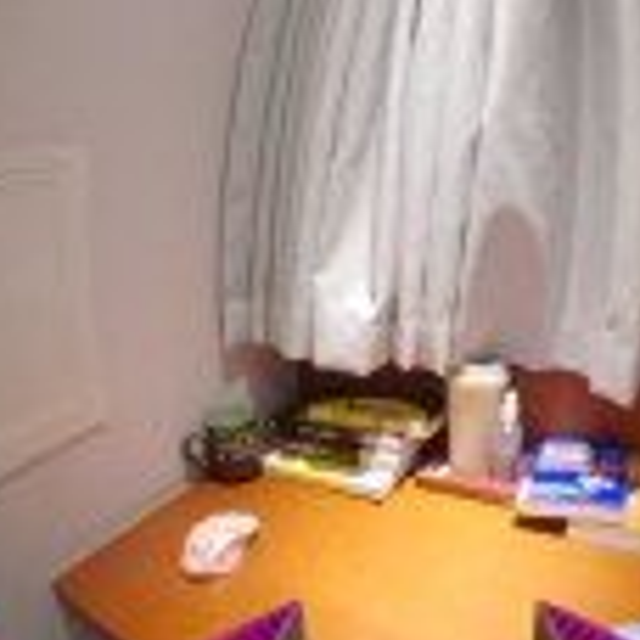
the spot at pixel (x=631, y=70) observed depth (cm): 45.6
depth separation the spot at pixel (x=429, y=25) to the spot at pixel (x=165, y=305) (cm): 11.9
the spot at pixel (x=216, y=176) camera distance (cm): 73.6
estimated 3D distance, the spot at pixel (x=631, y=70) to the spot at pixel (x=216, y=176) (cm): 59.9
